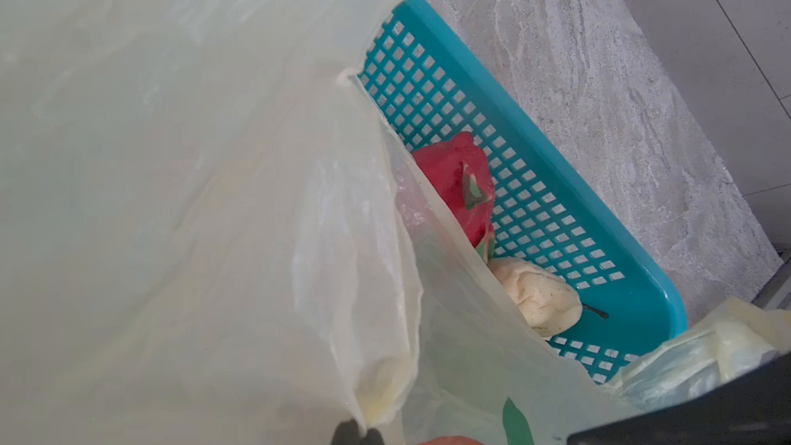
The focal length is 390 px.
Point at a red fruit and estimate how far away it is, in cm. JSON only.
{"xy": [450, 161], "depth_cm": 28.6}
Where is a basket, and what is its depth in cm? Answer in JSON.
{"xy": [438, 95], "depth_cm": 31.8}
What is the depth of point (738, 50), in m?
0.486
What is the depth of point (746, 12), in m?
0.467
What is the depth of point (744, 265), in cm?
46.0
